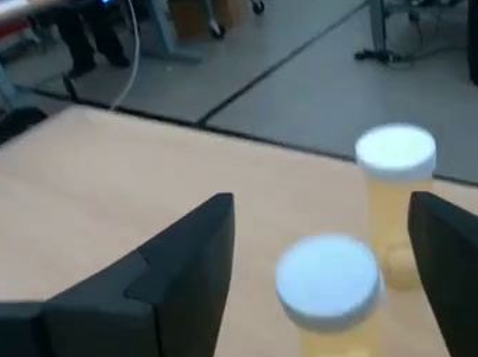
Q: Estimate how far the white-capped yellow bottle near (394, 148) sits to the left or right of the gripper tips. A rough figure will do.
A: right by 3 cm
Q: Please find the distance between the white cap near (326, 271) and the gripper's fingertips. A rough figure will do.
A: ~2 cm
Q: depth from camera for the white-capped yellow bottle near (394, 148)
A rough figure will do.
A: ~15 cm
